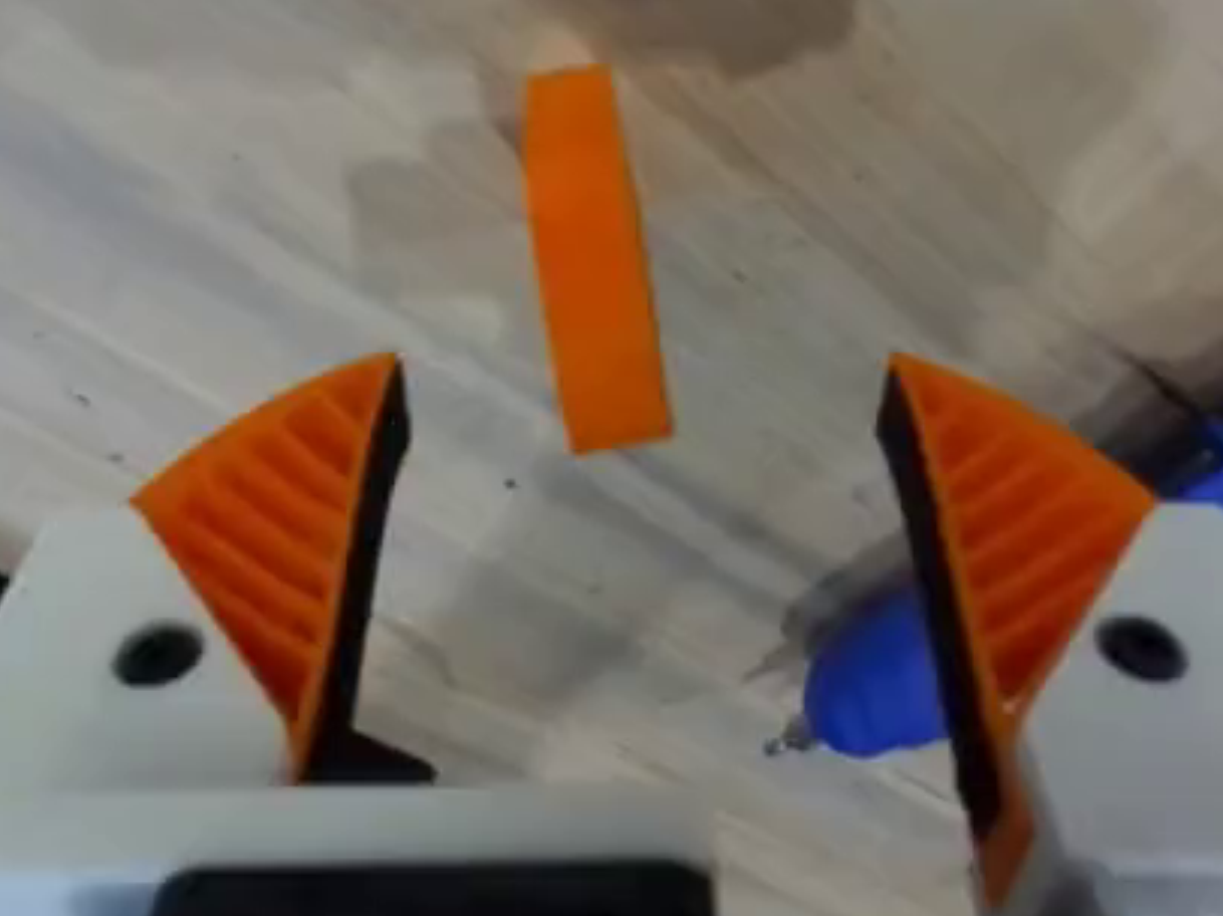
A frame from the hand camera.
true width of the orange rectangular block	0.8 inches
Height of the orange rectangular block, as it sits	3.6 inches
